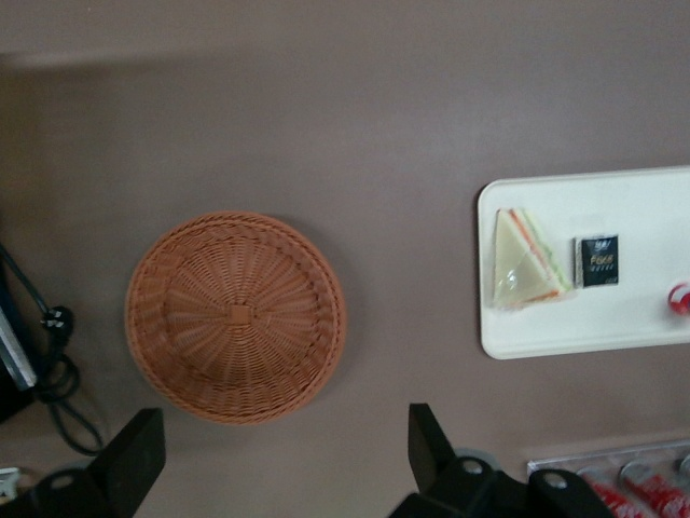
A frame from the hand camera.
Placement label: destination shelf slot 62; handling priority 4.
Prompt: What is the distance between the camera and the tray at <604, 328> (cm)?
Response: Somewhere near 63.9 cm.

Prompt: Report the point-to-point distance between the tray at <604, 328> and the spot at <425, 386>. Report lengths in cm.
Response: Somewhere around 28.9 cm.

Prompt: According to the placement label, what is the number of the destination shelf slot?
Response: Slot 62

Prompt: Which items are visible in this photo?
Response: Wicker basket, white tray, wrapped sandwich, small dark packet, red-and-white object, red cans, black cable, gripper jaws

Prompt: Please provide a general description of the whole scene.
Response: A round woven basket rests on a plain greyish-brown surface, to the left of a white tray that holds a wrapped sandwich, a small dark packet and a partly visible red-and-white object. Red cans in a clear container appear at the lower right, and a black cable lies at the left edge. The black jaws of a gripper extend into the view from the bottom.

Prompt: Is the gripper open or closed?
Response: The gripper is open.

